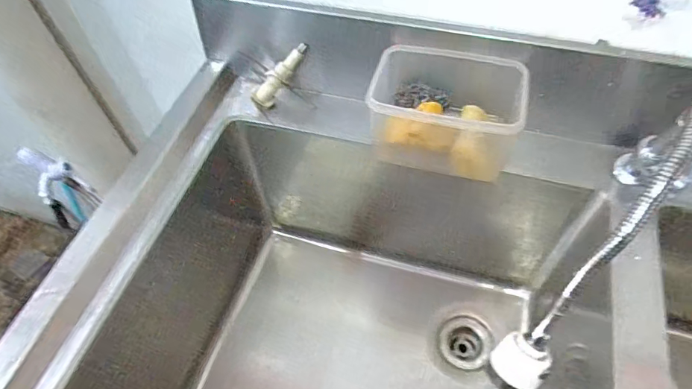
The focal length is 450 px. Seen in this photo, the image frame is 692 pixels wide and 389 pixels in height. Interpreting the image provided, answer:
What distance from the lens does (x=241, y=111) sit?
0.653m

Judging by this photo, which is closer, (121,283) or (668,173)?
(668,173)

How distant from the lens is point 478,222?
0.813 m

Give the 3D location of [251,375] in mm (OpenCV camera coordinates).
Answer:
(-150, 288, 723)

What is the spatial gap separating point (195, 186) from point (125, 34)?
0.392m

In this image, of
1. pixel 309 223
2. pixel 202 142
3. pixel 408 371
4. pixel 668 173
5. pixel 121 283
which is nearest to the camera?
pixel 668 173

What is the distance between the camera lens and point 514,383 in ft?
1.390

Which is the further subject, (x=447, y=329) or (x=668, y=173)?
(x=447, y=329)

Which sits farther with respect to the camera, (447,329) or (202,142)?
(447,329)

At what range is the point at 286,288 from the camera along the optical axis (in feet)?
2.694

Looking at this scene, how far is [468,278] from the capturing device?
81.8 centimetres

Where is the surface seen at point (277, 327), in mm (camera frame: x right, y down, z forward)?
(-118, 228, 777)

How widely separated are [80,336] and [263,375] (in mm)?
328

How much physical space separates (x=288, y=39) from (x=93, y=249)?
382mm

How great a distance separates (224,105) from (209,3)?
0.141 m

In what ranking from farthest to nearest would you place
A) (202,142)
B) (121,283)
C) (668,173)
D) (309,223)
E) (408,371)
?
(309,223) > (408,371) > (202,142) > (121,283) > (668,173)

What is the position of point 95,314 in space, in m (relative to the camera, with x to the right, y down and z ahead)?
(-0.264, 0.126, 0.478)

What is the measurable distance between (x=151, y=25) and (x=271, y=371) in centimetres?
65.2

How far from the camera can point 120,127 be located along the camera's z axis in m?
0.970

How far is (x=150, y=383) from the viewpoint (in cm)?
54.8

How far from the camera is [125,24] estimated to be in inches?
31.19

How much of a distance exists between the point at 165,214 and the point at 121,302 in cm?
11.0

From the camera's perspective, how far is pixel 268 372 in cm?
72.9
